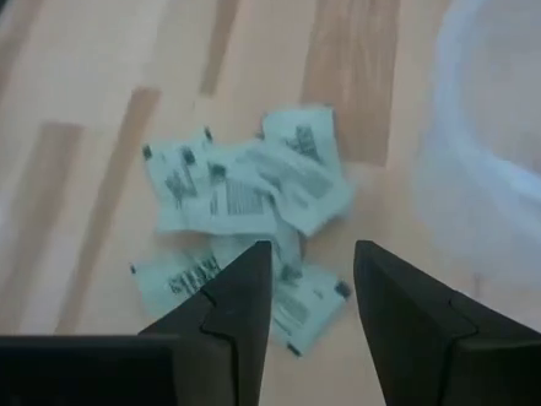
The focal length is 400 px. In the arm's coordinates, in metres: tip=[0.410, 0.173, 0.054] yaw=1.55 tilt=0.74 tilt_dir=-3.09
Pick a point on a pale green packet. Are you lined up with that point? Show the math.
Pale green packet: at (312, 296)
Spot straight below the gripper: (311, 285)
Error right in the image ≈ 0.000 m
Error up in the image ≈ -0.005 m
Image right, in the arm's axes = (cos(yaw), sin(yaw)) = (cos(1.55), sin(1.55)) = (0.021, 1.000)
Image up, in the arm's axes = (-sin(yaw), cos(yaw)) = (-1.000, 0.021)
Move = error right * image right + error up * image up = 0.000 * (0.021, 1.000) + (-0.005) * (-1.000, 0.021) = (0.005, 0.000) m
Target = tip + move = (0.410, 0.173) + (0.005, 0.000) = (0.415, 0.173) m
Distance to move = sqrt(0.005^2 + 0.000^2) = 0.005 m
Lined up (within 0.02 m)? 0.005 < 0.02, so yes
